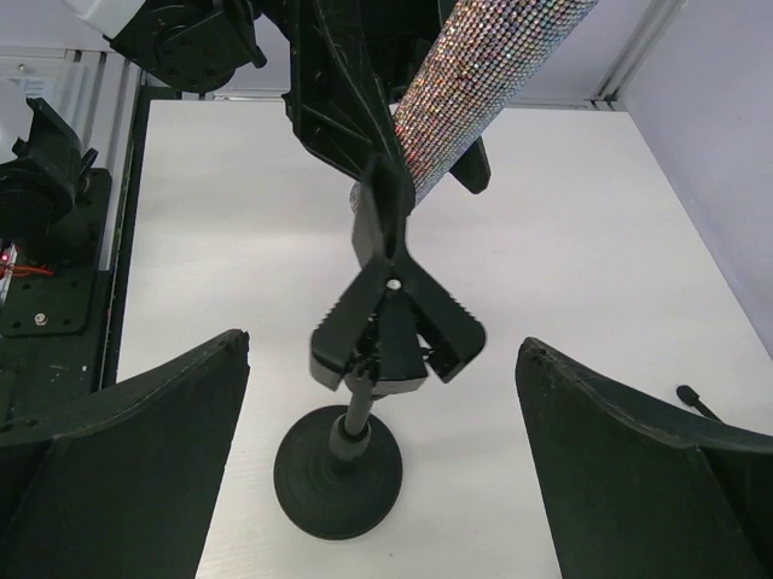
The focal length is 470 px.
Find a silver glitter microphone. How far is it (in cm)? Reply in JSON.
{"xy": [492, 45], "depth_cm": 16.1}
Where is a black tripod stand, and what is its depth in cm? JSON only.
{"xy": [375, 320], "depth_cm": 14.2}
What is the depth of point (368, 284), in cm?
14.2
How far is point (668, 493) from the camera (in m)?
0.07
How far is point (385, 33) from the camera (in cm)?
22.1
